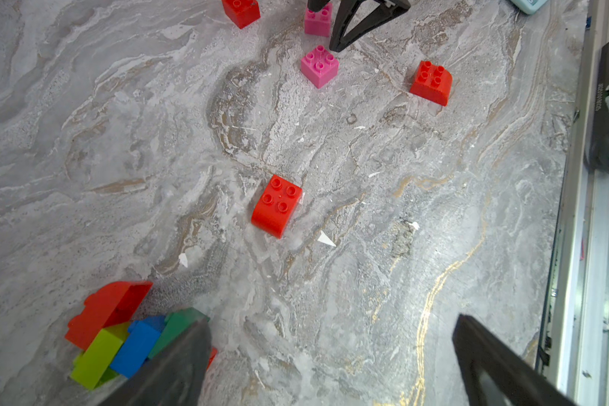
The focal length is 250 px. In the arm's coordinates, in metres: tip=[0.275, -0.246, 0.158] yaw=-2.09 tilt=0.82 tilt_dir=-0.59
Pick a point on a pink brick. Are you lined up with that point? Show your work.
Pink brick: at (320, 64)
Where the gripper would land if it went straight down: (321, 302)
Offset right in the picture ≈ -0.004 m
Offset up in the picture ≈ 0.229 m
Picture right, in the arm's axes = (cos(yaw), sin(yaw)) = (cos(-2.09), sin(-2.09)) = (-0.496, -0.868)
Picture up, in the arm's axes = (-sin(yaw), cos(yaw)) = (0.868, -0.496)
Move = offset right × picture right + offset up × picture up = -0.004 × (-0.496, -0.868) + 0.229 × (0.868, -0.496) = (0.201, -0.110) m
Goal = tip + move = (0.275, -0.246) + (0.201, -0.110) = (0.476, -0.356) m
Length of the move = √(0.201² + (-0.110)²) = 0.229 m
Lined up (within 0.02 m)? 0.229 ≥ 0.02, so no
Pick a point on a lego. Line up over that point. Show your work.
Lego: at (272, 212)
Where the gripper would land if it went straight down: (321, 302)
Offset right in the picture ≈ -0.046 m
Offset up in the picture ≈ 0.073 m
Picture right, in the arm's axes = (cos(yaw), sin(yaw)) = (cos(-2.09), sin(-2.09)) = (-0.496, -0.868)
Picture up, in the arm's axes = (-sin(yaw), cos(yaw)) = (0.868, -0.496)
Move = offset right × picture right + offset up × picture up = -0.046 × (-0.496, -0.868) + 0.073 × (0.868, -0.496) = (0.086, 0.004) m
Goal = tip + move = (0.275, -0.246) + (0.086, 0.004) = (0.361, -0.242) m
Length of the move = √(0.086² + 0.004²) = 0.086 m
Lined up before moving (within 0.02 m)? 0.086 ≥ 0.02, so no
